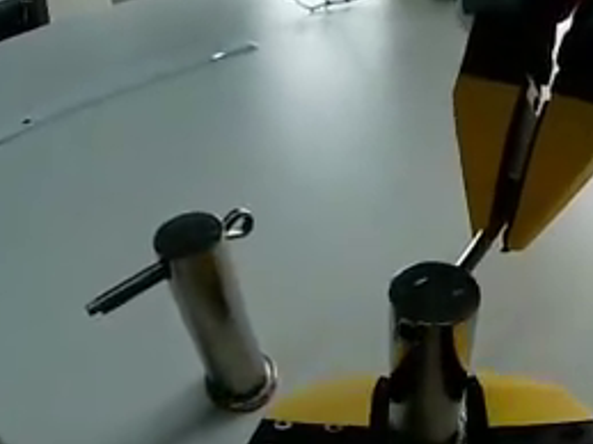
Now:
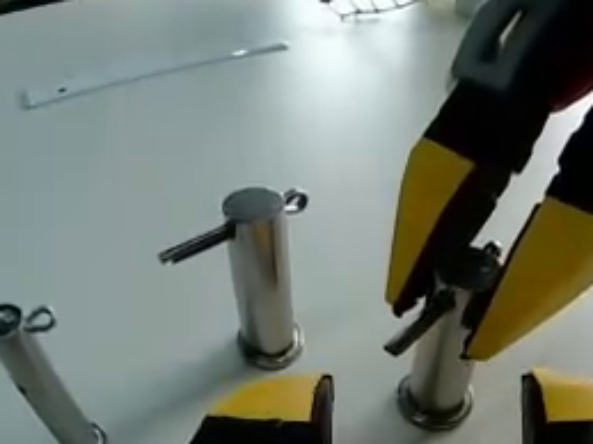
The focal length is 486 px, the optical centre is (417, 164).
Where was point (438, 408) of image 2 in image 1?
out of view
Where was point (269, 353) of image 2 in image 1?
[240, 394]
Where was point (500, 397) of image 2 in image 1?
hidden
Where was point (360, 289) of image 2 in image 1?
[342, 300]
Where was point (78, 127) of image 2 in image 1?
[43, 158]
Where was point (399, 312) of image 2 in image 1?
moved
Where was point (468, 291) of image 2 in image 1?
moved
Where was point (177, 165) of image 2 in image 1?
[141, 188]
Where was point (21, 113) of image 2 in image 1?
out of view
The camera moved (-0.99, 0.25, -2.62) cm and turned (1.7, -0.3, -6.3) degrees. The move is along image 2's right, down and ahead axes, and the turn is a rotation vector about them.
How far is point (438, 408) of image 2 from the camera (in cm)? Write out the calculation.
In image 1: out of view, so can't triangulate
Estimated depth ≈ 14.6 cm
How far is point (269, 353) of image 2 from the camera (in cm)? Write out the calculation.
In image 1: (240, 394)
Lens distortion: too large to triangulate
Estimated depth ≈ 15.9 cm
